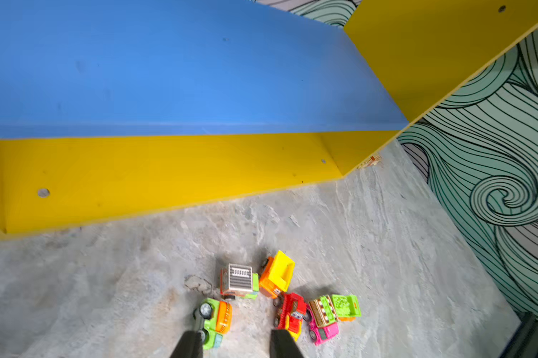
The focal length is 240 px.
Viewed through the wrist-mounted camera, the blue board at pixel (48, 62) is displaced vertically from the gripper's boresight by 9.6 cm up.
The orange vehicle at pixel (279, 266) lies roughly 21.2 cm from the fingertips.
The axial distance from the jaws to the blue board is 11.9 cm.
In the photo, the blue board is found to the left of the gripper.
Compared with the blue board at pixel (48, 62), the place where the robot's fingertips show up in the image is lower.
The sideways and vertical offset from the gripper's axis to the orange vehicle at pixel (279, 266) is 5.5 cm right and 11.0 cm down.
